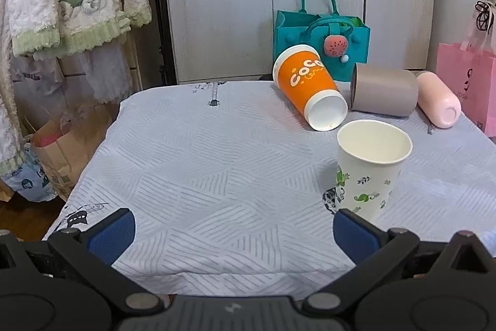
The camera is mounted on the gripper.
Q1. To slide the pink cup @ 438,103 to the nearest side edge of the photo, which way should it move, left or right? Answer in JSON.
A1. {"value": "right"}

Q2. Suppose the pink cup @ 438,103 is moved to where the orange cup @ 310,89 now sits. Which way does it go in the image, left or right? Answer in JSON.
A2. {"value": "left"}

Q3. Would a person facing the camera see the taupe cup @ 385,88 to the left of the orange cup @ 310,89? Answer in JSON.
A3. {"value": "yes"}

